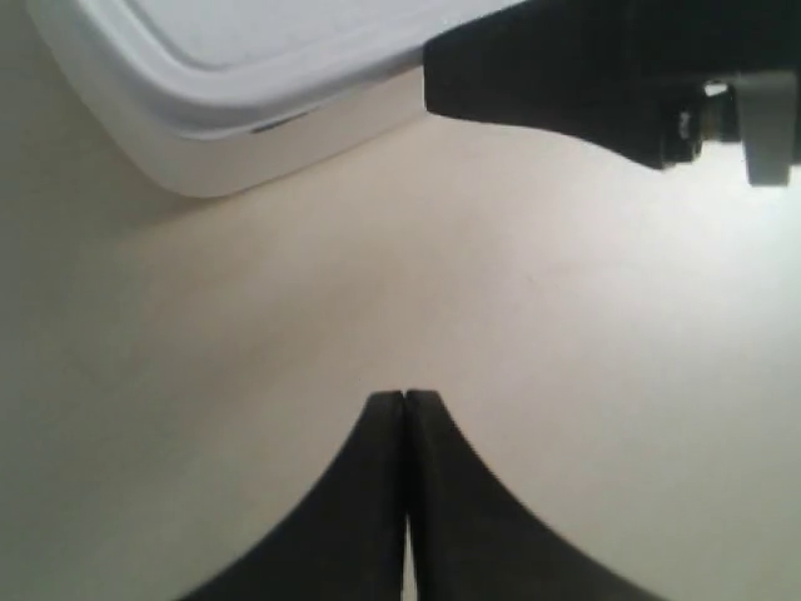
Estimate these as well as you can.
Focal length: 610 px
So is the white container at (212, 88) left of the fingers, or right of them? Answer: left
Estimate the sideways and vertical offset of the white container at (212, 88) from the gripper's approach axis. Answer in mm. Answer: left: 41 and up: 62
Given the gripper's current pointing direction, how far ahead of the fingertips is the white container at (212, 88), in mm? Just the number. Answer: 35
